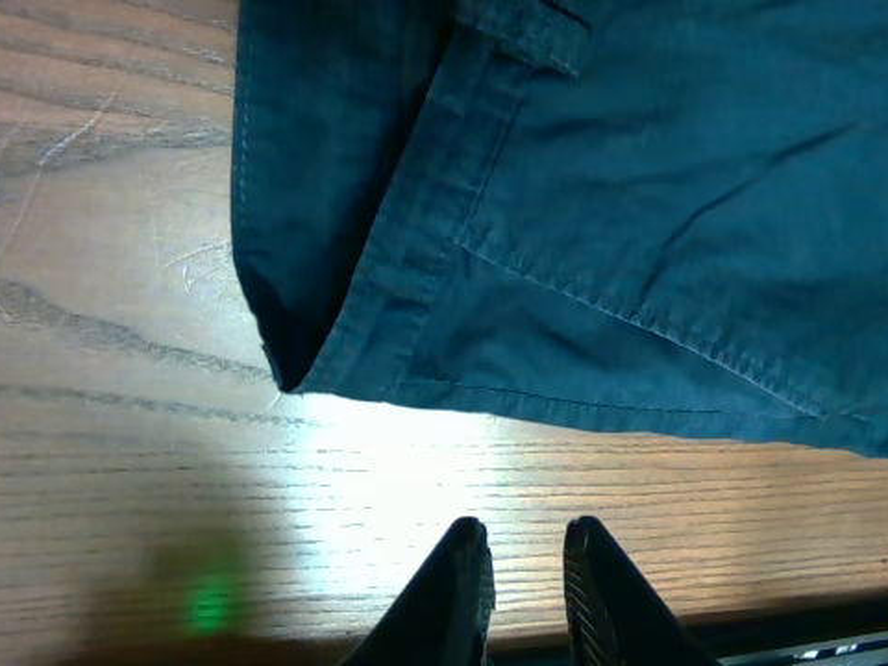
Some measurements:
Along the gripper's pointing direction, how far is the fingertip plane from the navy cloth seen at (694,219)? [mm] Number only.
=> 115
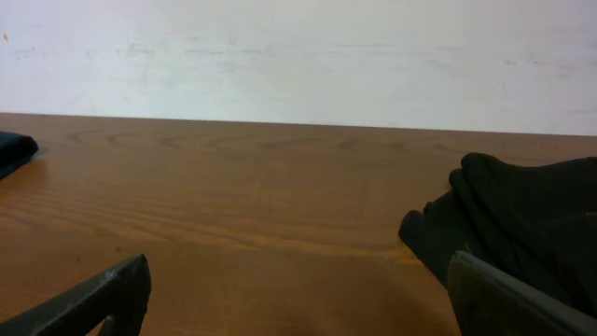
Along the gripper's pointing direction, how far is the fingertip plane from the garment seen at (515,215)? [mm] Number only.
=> 165
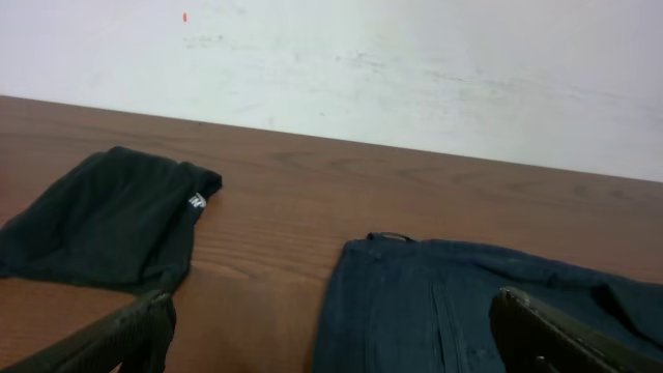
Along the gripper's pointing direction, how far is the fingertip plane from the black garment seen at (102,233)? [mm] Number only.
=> 180
